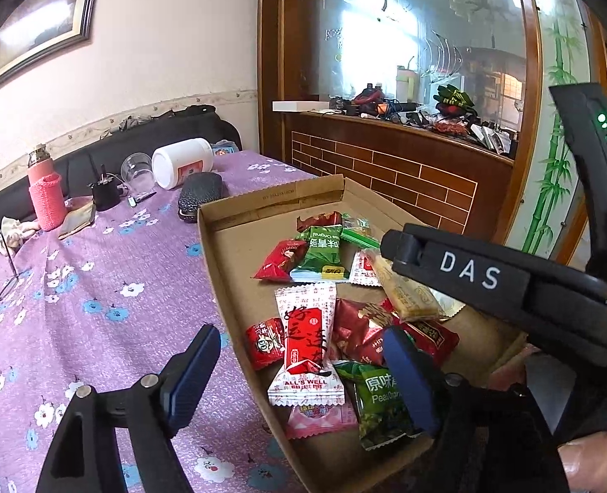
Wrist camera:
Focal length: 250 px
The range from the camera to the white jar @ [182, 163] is 42 centimeters.
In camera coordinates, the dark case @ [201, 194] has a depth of 32 centimeters.
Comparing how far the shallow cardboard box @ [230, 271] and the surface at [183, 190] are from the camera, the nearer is the shallow cardboard box @ [230, 271].
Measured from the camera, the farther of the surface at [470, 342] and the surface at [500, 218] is the surface at [500, 218].
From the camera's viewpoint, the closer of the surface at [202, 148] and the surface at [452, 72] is the surface at [202, 148].
